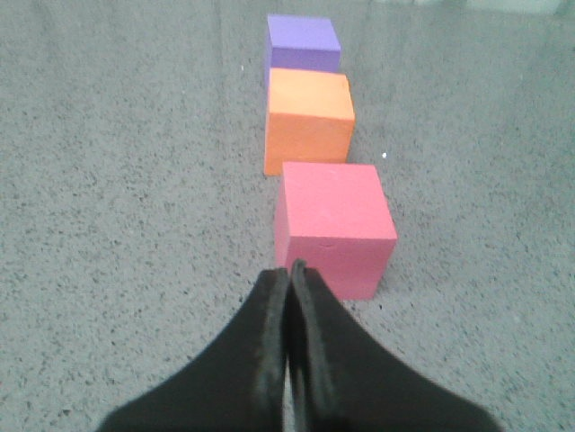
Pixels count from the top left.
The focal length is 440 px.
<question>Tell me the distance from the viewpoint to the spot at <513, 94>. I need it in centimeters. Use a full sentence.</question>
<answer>The distance from the camera to the spot at <513, 94> is 49.5 cm.</answer>
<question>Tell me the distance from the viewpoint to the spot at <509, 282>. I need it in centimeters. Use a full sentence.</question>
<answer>The distance from the camera to the spot at <509, 282> is 30.7 cm.</answer>
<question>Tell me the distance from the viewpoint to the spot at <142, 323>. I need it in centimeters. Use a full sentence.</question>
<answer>The distance from the camera to the spot at <142, 323> is 25.6 cm.</answer>
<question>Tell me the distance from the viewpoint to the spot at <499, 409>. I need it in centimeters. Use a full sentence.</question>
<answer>The distance from the camera to the spot at <499, 409> is 24.3 cm.</answer>
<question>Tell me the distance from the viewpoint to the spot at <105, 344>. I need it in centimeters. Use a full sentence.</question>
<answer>The distance from the camera to the spot at <105, 344> is 24.5 cm.</answer>
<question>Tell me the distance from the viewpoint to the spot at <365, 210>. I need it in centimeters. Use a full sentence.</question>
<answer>The distance from the camera to the spot at <365, 210> is 25.7 cm.</answer>
